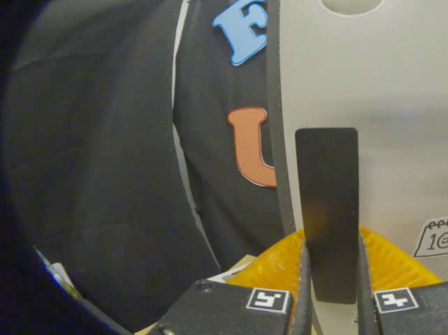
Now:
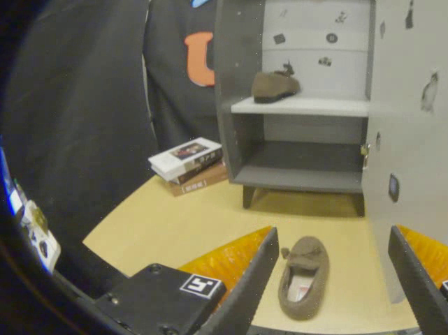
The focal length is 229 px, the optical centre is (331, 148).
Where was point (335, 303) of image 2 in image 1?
out of view
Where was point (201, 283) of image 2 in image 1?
on the gripper
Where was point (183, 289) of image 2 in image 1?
on the gripper
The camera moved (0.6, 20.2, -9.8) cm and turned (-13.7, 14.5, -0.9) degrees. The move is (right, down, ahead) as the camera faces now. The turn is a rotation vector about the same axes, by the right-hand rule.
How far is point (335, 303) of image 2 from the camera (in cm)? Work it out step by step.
In image 1: out of view, so can't triangulate
Depth ≈ 31.8 cm
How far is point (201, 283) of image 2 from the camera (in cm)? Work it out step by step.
In image 1: it moves with the camera, so can't triangulate
Depth ≈ 6.7 cm
